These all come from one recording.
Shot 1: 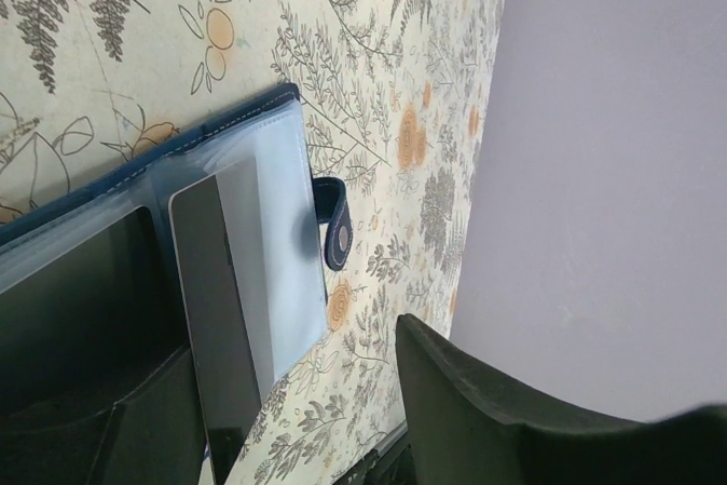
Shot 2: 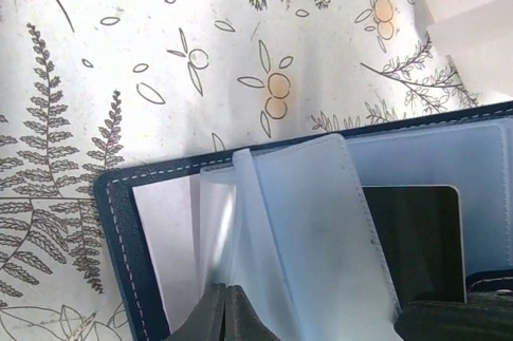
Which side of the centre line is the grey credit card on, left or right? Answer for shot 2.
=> right
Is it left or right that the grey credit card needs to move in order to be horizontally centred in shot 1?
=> right
